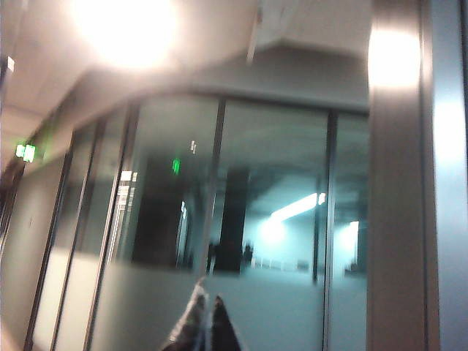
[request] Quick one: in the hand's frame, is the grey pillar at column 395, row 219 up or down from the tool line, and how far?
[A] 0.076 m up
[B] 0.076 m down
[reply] [B]
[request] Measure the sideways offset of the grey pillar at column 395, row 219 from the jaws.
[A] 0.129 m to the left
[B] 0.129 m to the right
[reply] [B]
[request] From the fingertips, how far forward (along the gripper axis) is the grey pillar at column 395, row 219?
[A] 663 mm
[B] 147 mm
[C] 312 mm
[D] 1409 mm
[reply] [B]
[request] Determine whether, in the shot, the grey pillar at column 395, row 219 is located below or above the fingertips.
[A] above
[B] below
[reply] [A]
